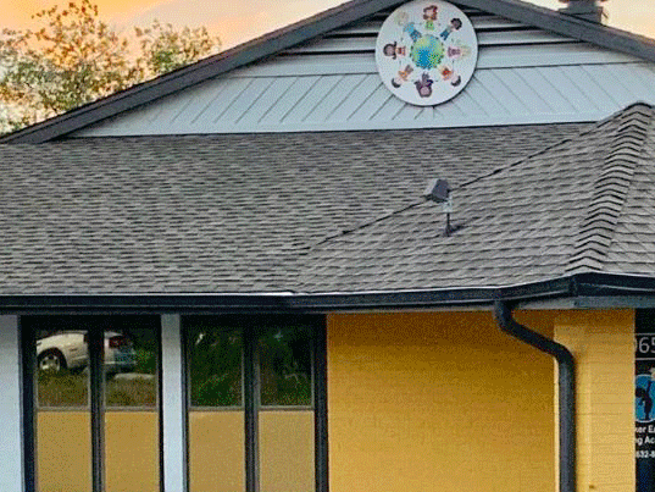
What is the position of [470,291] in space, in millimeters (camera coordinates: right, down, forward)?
(993, 313, 11122)

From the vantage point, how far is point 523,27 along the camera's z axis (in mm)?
16441

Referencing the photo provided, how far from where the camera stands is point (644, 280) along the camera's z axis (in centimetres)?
1036

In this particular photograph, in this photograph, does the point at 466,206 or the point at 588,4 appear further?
the point at 588,4

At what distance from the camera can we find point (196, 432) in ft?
44.1

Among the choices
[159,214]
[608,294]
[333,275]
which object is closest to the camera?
[608,294]

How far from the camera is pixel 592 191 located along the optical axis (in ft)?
39.5

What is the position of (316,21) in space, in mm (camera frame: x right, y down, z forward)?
(-109, -2337, 16769)

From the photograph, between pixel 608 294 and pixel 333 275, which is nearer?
pixel 608 294

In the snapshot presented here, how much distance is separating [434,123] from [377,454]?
4.86 meters

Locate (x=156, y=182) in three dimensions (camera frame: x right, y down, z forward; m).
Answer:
(-1.68, -0.63, 16.05)

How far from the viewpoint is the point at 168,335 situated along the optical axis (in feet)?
44.2

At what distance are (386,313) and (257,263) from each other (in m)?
1.20

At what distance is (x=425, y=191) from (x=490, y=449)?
7.22 ft

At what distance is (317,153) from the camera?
16482 millimetres

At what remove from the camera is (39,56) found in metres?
43.7

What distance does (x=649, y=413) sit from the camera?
12.5m

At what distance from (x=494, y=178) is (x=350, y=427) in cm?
238

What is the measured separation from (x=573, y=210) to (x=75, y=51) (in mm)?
33706

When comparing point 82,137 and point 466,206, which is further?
point 82,137

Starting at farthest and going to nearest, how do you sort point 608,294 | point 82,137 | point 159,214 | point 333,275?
point 82,137
point 159,214
point 333,275
point 608,294

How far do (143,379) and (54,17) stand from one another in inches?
1251

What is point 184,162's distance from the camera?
16714 mm
